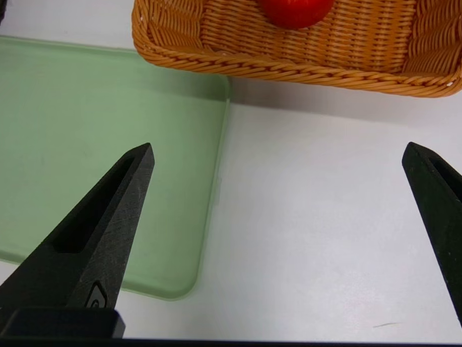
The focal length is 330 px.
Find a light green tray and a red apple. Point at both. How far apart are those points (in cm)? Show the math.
Light green tray: at (50, 135), depth ≈ 39.6 cm
Red apple: at (297, 1), depth ≈ 28.6 cm
Difference across the image ≈ 30.5 cm
Depth difference = 39.6 − 28.6 = 11.0 cm
Total distance = √(difference across the image² + depth difference²) = √(30.5² + 11.0²) = 32.4 cm
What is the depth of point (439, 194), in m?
0.09
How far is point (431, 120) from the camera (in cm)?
34.1
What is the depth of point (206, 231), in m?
0.36
